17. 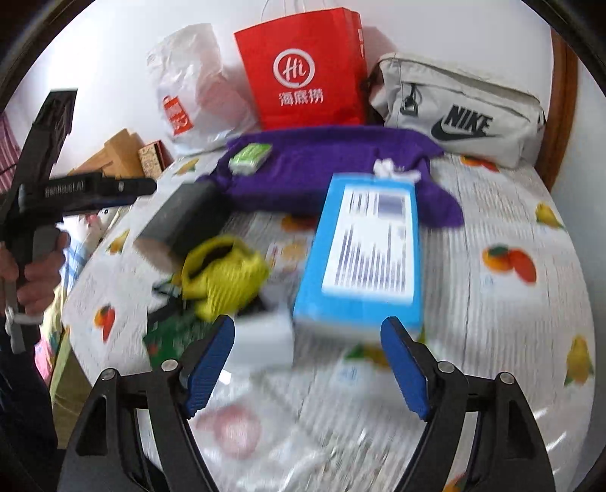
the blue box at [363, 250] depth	17 centimeters.
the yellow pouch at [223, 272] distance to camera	16 centimeters.
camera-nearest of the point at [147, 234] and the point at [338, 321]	The point at [338, 321].
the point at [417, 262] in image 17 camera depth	16 centimeters.
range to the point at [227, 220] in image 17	32 centimeters.
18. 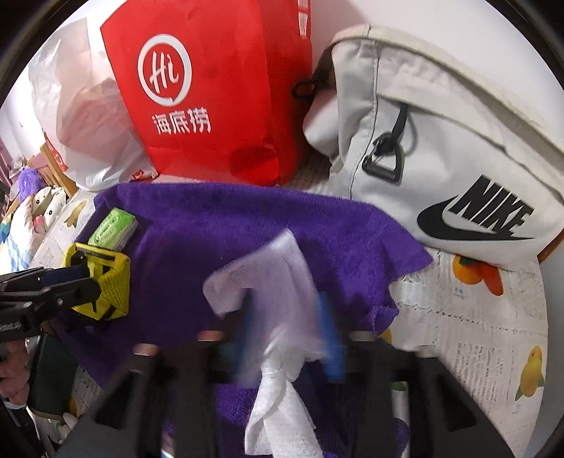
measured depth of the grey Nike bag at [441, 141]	12 centimeters.
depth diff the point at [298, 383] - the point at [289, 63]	-3 centimeters.
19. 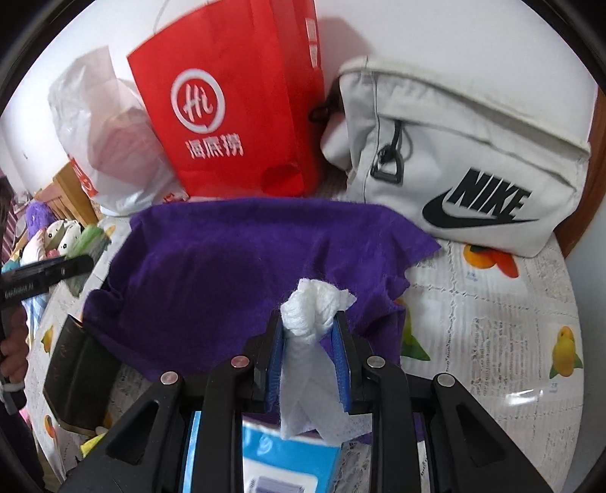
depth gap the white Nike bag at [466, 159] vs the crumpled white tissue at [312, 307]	4 centimeters.
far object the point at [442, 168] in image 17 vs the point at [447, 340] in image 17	The point at [442, 168] in image 17.
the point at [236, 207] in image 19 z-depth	26 centimeters.
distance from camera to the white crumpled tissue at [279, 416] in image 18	9 centimeters.
